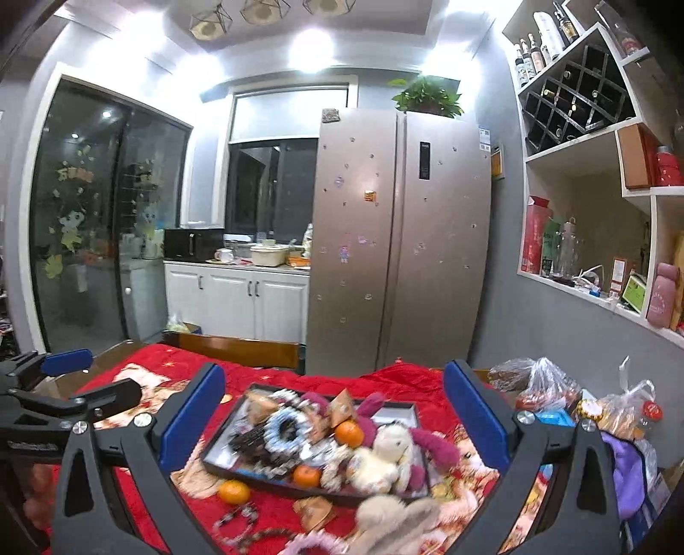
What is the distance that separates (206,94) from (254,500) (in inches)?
116.95

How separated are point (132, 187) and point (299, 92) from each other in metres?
1.612

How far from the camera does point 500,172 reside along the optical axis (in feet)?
3.513

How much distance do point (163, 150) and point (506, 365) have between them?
2.697 m

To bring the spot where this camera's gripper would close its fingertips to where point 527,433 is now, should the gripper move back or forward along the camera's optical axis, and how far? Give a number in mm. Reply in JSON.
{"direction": "back", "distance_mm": 75}

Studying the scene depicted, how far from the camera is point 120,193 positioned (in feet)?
4.443

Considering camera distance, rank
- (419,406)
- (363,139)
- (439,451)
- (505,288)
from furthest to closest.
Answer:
1. (363,139)
2. (505,288)
3. (419,406)
4. (439,451)

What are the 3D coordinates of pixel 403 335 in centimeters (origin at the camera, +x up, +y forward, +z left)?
(-26.1, 131.3, -35.6)

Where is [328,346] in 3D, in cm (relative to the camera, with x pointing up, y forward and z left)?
(-32.7, 139.3, 3.3)

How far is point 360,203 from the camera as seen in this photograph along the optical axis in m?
1.214

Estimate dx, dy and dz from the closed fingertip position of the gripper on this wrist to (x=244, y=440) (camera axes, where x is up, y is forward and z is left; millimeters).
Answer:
(-167, 157, 119)

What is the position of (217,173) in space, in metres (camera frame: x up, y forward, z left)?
(1.008, 2.053, 1.059)

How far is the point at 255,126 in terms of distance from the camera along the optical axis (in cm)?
196.8

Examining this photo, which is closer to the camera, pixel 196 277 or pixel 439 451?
pixel 439 451

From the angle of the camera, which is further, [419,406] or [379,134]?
[379,134]

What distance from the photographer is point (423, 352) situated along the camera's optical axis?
1311mm

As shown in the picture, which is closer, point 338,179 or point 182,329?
point 338,179

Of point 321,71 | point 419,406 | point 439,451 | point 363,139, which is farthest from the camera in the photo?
point 321,71

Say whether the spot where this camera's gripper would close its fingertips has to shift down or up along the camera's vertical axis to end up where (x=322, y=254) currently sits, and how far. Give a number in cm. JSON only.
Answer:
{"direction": "up", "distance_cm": 19.1}

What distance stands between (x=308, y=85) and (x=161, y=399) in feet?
7.898

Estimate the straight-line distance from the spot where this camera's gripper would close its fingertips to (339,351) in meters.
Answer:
1.300

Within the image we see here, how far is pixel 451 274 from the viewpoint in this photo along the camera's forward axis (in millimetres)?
1215

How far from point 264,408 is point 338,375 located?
1.134 m

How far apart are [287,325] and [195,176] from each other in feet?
5.460

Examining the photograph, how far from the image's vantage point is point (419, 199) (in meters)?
1.165

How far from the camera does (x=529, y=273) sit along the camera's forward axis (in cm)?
86.1

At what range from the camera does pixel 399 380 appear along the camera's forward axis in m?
0.559
